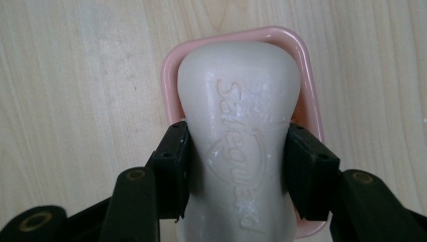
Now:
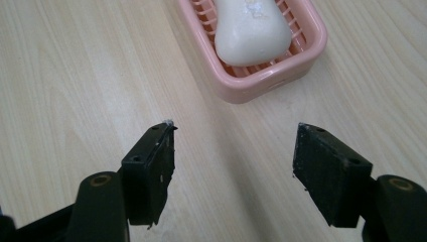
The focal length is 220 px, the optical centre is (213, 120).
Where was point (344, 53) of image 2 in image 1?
hidden
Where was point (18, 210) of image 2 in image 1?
out of view
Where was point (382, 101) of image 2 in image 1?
out of view
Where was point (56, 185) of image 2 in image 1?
out of view
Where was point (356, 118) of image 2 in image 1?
out of view
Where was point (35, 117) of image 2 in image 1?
out of view
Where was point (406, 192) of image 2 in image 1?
on the gripper
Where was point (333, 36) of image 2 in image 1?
hidden
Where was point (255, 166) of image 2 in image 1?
out of view
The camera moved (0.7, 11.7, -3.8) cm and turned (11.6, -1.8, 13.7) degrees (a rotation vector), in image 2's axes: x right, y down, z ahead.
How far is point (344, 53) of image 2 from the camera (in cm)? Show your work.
In image 1: hidden, so can't triangulate
Depth by eye ≈ 17.9 cm
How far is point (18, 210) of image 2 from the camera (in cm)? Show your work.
In image 1: out of view, so can't triangulate
Depth by eye ≈ 17.3 cm
